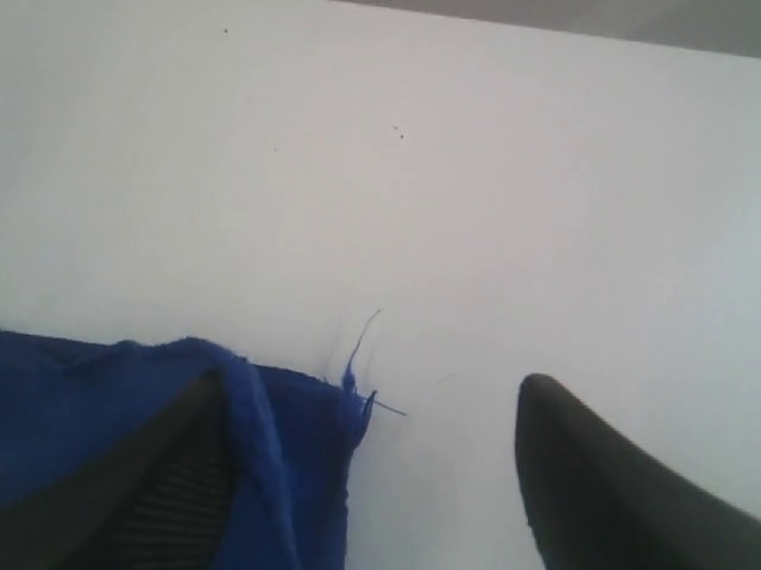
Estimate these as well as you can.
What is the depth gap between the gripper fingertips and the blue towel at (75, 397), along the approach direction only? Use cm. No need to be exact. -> 9 cm.
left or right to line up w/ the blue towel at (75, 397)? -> Left.
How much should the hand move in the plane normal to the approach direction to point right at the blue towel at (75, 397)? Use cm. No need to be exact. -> Left 11 cm, down 5 cm.
